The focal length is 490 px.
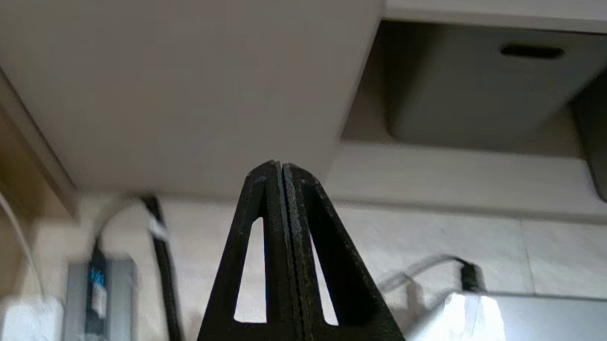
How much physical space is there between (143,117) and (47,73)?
0.413 ft

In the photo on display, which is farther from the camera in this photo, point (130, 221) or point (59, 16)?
point (130, 221)

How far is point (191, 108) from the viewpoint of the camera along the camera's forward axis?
23.38 inches

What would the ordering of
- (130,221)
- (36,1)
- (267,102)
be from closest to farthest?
(36,1)
(267,102)
(130,221)

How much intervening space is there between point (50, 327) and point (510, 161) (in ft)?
2.705

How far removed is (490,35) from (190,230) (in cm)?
52.8

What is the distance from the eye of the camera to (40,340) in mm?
693

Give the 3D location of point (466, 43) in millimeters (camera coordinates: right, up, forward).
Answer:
(206, 163, 667)

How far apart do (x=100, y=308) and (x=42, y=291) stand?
109mm

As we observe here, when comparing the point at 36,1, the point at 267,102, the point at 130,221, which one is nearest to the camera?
the point at 36,1

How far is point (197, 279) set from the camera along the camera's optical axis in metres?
0.780

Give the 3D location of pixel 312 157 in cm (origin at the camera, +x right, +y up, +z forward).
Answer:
(1.0, 1.9, 69.1)

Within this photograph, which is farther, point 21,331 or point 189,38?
point 21,331

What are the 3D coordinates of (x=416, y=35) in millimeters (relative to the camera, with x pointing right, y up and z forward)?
(159, 196, 742)

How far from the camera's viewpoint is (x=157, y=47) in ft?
1.640

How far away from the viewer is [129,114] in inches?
23.68

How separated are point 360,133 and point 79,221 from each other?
513 millimetres

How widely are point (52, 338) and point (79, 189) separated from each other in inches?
9.77

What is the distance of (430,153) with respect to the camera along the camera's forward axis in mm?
888

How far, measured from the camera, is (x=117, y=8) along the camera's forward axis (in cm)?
45.2

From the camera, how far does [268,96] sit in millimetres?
572

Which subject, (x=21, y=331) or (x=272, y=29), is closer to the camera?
(x=272, y=29)

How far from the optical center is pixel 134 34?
0.482m
